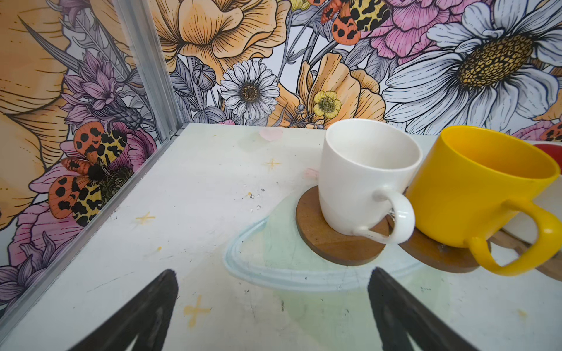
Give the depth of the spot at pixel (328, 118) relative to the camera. About 17.6 in.
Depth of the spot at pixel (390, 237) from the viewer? About 5.7 in.
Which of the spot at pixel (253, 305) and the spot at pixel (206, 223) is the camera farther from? The spot at pixel (206, 223).
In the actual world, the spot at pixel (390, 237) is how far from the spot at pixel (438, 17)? About 15.0 in.
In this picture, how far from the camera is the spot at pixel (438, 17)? About 12.8 in.
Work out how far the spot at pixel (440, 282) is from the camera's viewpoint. About 7.8 in.
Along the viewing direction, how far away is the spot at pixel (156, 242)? About 9.1 in.
